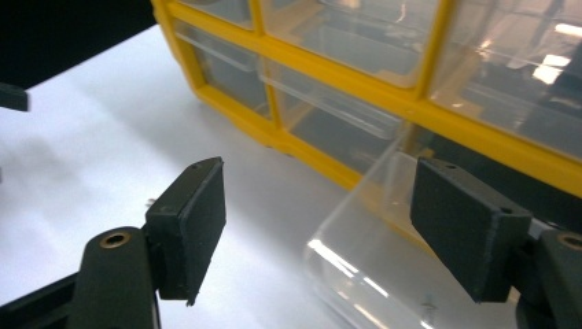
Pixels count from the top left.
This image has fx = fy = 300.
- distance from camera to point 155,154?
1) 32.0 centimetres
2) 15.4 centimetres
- 1
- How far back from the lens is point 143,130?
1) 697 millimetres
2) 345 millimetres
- 2
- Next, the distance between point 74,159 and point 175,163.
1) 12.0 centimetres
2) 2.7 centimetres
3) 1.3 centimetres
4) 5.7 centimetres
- 1
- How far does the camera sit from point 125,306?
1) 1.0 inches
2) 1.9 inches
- 2
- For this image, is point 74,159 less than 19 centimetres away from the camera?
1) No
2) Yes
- 1
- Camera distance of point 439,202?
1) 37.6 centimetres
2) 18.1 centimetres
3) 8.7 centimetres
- 3
